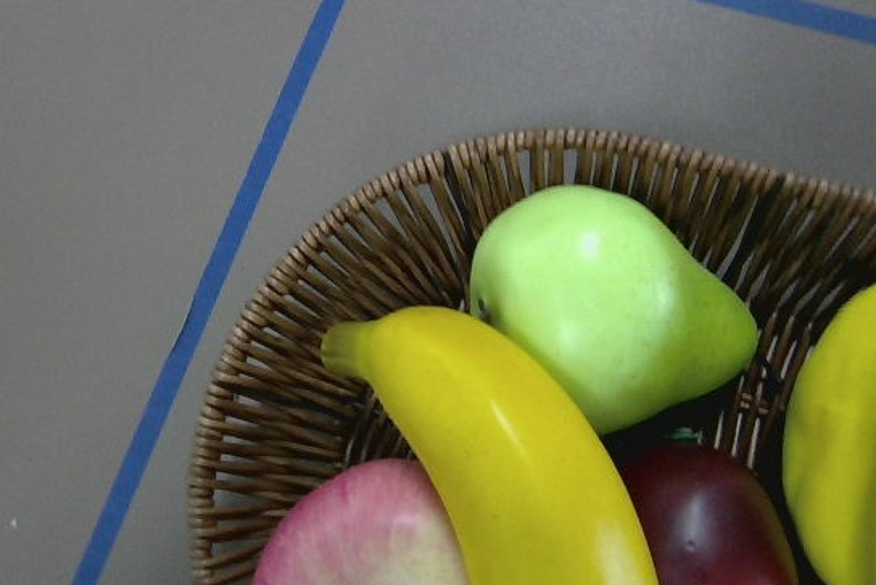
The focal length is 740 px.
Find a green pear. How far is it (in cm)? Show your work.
Location: (583, 274)
Edge pixels: (507, 209), (701, 394)
Apparent size = sqrt((701 - 507)^2 + (394 - 209)^2) = 268 px
Actual size ≈ 8.0 cm
Distance = focal length * actual size / apparent size = 740 * 8.0 / 268 = 22.1 cm
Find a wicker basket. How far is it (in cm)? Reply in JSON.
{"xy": [797, 242], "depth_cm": 23.2}
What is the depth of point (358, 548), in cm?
19.5
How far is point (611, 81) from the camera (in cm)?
28.2
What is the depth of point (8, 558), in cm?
29.9
